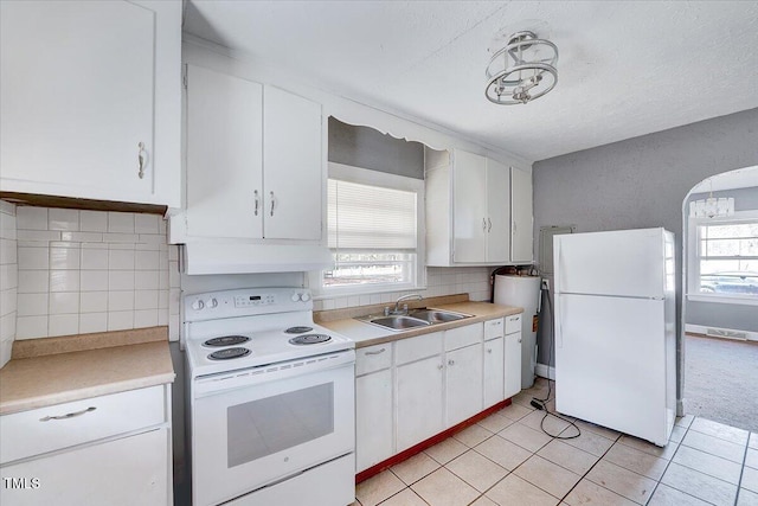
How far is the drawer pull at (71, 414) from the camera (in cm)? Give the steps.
Endpoints: (40, 421), (97, 408)
Actual size ≈ 20.2 cm
Apparent size = sqrt((97 - 40)^2 + (421 - 408)^2) = 58 px
Focal length ≈ 330 px
Distance from the camera = focal length * actual size / apparent size = 330 * 20.2 / 58 = 114.9 cm
